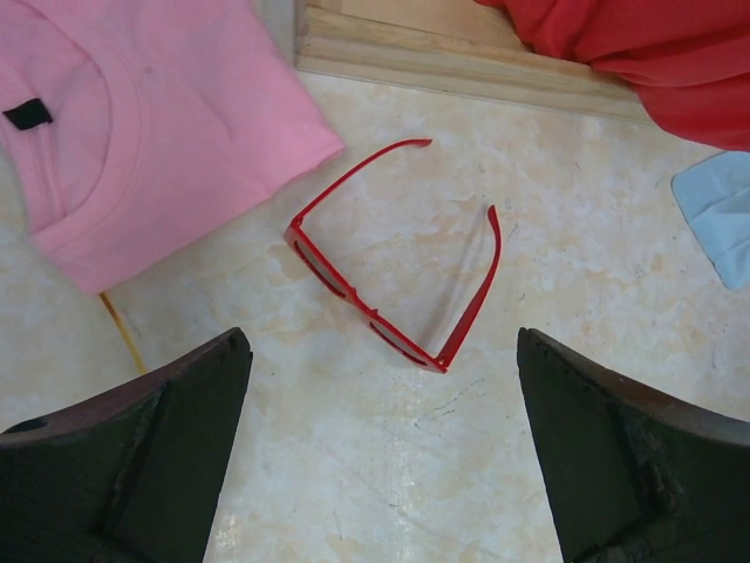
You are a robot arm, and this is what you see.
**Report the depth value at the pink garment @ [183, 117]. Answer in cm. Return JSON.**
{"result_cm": 29.0}

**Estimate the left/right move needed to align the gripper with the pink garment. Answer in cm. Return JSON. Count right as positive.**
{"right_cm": -12.9}

